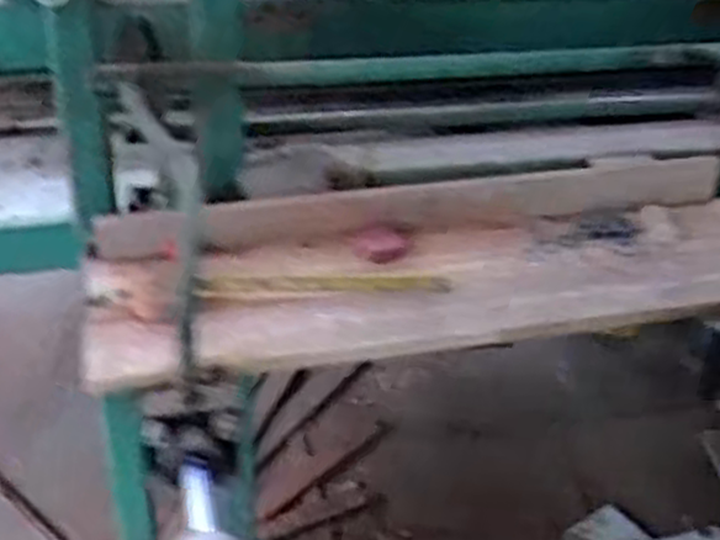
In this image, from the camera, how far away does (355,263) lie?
3.301ft

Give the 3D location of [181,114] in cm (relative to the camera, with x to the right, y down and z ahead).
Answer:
(-22.1, -19.4, 112.9)

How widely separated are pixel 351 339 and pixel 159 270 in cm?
22.7

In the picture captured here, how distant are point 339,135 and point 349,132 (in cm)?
1.7

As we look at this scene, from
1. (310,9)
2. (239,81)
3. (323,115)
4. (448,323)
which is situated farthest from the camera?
(310,9)

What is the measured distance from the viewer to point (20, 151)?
141.8 cm

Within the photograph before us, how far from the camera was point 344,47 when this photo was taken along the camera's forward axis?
1.661 meters

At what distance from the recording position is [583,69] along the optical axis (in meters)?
1.191

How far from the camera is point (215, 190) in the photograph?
1120 millimetres

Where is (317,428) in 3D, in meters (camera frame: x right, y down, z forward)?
(-0.103, 0.384, 2.205)

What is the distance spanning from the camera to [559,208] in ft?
3.767

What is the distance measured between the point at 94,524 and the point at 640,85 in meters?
1.446

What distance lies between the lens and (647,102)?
4.398 feet

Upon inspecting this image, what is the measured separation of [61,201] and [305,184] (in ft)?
1.116

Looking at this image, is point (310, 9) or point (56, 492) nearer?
point (310, 9)

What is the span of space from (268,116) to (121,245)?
0.277 metres

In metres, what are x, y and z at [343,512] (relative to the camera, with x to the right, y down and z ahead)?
(-0.037, 0.537, 2.018)

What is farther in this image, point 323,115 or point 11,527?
point 11,527

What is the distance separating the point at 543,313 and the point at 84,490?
1.418 metres

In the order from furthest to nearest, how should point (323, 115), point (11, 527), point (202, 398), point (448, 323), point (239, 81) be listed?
1. point (11, 527)
2. point (323, 115)
3. point (239, 81)
4. point (448, 323)
5. point (202, 398)

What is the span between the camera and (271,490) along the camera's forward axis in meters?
2.017

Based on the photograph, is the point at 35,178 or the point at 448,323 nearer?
the point at 448,323

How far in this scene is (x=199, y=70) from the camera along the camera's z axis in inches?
40.80
